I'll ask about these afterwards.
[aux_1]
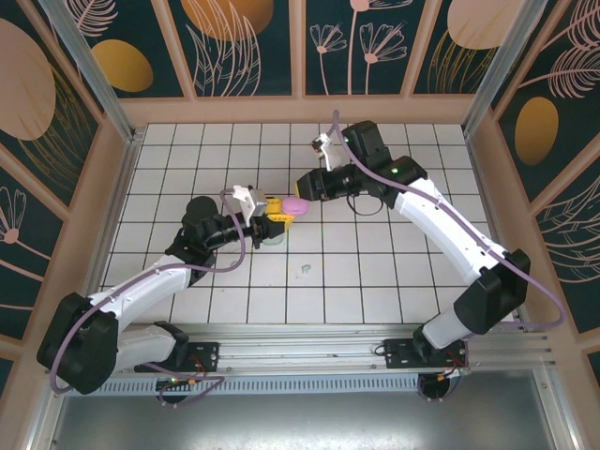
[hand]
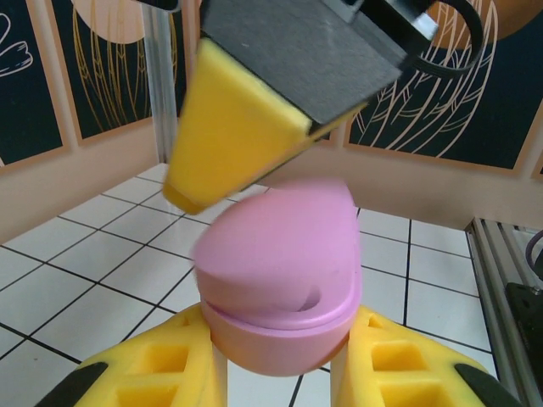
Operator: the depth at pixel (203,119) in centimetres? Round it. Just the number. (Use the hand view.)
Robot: 8
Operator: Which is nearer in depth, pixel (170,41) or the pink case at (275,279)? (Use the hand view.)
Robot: pink case at (275,279)
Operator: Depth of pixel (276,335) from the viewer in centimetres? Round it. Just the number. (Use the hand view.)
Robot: 7
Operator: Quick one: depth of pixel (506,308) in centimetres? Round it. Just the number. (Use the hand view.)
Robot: 46
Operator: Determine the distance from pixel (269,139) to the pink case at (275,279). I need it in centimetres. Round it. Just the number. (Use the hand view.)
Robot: 3
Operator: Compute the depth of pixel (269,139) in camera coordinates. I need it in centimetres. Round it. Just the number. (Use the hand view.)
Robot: 8
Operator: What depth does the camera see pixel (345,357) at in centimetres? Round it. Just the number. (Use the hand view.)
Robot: 7
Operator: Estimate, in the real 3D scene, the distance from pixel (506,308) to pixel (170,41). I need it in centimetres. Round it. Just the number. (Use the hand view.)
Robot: 80
